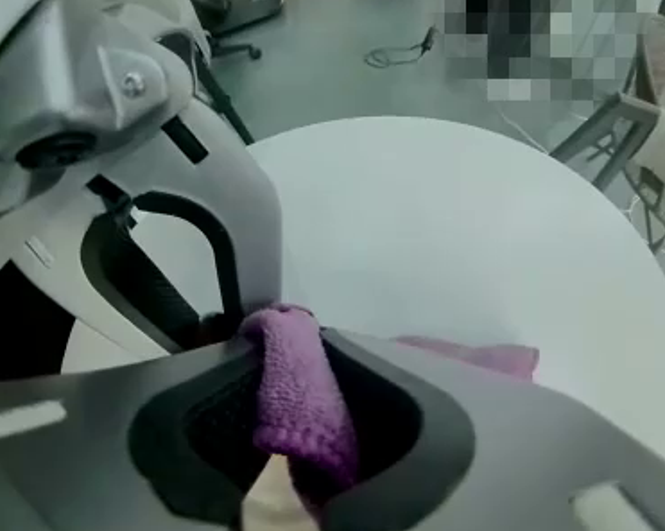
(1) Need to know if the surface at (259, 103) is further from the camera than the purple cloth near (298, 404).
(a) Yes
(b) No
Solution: (a)
